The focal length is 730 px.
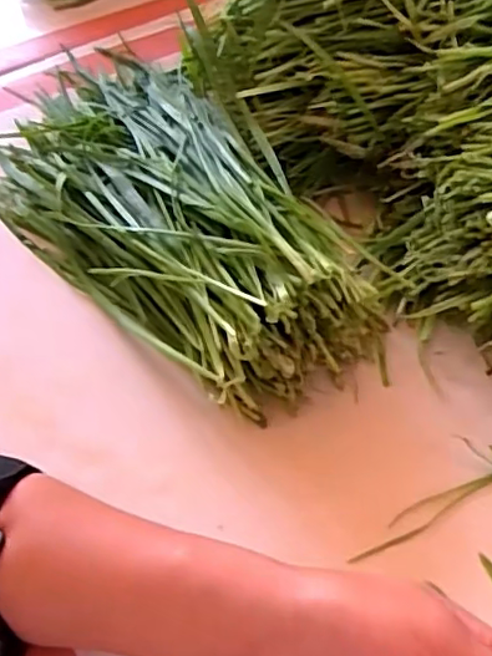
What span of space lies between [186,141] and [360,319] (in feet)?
0.53

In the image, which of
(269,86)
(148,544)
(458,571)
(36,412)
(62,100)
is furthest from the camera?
(62,100)

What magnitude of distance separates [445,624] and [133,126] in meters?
0.37

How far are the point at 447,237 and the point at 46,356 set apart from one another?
0.25 metres

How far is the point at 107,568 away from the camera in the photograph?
31.6 centimetres

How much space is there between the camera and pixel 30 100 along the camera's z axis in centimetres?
57.2

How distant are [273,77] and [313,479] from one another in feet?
0.86

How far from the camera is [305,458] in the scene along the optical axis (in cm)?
41.6

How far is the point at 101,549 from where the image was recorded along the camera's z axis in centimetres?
32.2

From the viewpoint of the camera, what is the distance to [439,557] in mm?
383

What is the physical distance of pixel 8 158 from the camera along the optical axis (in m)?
0.54

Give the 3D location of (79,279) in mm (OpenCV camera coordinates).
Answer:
(-110, -32, 482)

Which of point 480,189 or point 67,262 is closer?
point 480,189

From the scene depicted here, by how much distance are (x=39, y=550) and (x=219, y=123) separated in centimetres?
30.0

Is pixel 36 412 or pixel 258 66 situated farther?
pixel 258 66

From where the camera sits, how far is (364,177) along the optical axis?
505 millimetres

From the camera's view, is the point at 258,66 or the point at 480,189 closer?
the point at 480,189

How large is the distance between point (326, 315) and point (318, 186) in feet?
0.47

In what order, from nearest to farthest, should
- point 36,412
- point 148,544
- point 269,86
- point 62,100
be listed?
point 148,544 → point 36,412 → point 269,86 → point 62,100

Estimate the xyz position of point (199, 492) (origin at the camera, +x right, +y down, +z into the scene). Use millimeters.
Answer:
(-25, 90, 406)

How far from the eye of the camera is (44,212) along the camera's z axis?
49.8 centimetres

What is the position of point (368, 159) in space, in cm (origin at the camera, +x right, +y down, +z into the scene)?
(8.3, -11.5, 49.6)

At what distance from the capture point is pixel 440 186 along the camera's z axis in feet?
1.36
